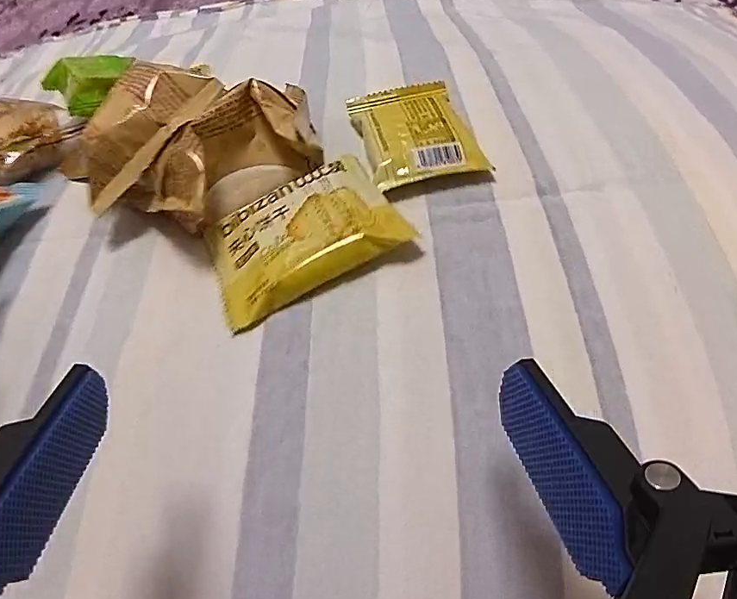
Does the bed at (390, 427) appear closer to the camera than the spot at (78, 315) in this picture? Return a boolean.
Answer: True
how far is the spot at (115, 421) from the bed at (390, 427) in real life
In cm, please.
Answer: 9.6 cm
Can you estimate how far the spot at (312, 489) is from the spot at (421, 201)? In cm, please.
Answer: 12.6 cm
